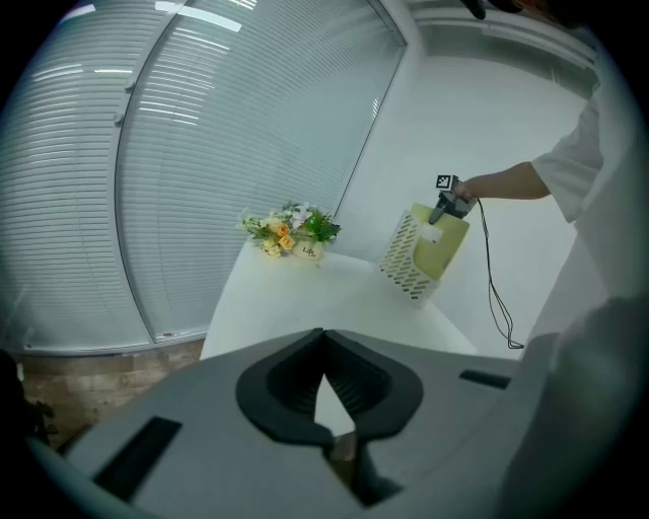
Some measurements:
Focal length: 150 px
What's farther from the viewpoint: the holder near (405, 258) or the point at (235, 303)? the holder near (405, 258)
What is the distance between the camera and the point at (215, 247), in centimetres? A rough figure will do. approx. 61 cm
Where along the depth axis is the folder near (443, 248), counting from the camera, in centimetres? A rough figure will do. approx. 46 cm
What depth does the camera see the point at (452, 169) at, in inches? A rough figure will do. approx. 25 in
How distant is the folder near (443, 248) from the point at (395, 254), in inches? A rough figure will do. approx. 8 in
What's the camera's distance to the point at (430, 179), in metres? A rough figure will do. approx. 0.73 m
